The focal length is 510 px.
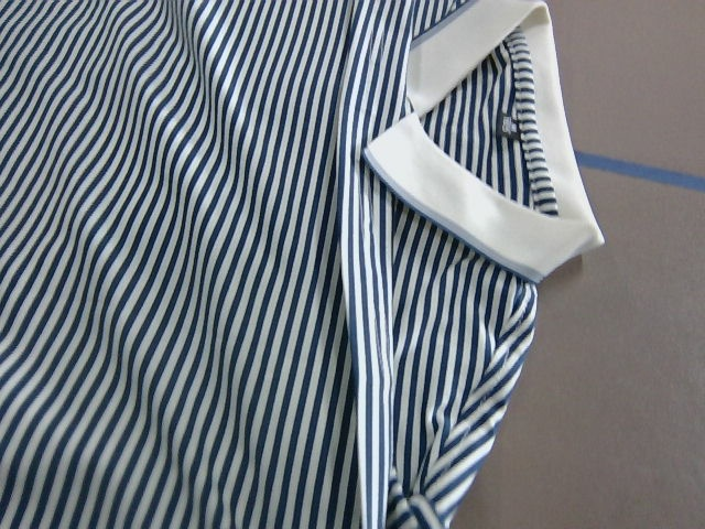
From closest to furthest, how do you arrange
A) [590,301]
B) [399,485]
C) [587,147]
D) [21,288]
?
[399,485] < [21,288] < [590,301] < [587,147]

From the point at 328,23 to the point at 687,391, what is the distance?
0.28m

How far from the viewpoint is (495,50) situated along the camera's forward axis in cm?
30.9

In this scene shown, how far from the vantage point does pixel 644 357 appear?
0.779ft

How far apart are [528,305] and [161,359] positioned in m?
0.16

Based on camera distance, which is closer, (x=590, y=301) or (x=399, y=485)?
(x=399, y=485)

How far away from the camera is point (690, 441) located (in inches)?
8.72

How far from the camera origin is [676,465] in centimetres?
21.6

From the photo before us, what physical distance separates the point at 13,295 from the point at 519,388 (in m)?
0.22

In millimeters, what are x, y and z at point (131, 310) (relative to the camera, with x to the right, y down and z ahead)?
(-94, 20, 216)

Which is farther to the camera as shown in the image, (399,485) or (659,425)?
(659,425)

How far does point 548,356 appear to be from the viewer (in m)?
0.23

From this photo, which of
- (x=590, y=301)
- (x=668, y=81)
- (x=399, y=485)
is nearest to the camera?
(x=399, y=485)

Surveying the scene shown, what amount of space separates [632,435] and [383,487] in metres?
0.11

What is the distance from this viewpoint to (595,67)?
32.2cm

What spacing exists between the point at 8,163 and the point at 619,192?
31.5 cm

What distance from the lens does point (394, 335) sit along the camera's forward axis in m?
0.23

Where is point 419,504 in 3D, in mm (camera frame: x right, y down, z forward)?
(24, 90, 189)

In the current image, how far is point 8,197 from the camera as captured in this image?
0.24 metres

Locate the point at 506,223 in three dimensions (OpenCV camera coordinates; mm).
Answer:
(74, -19, 248)

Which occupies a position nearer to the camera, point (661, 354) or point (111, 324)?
point (111, 324)

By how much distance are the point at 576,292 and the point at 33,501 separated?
245 mm

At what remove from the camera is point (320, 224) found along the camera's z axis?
0.813 ft
